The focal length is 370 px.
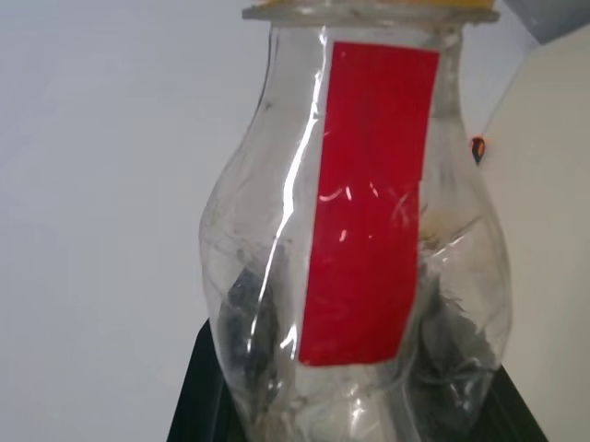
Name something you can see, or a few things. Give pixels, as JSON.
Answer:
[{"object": "bottle", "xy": [359, 249]}]

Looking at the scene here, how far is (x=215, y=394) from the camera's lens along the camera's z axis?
2.74 inches

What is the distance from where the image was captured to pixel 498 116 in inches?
25.68
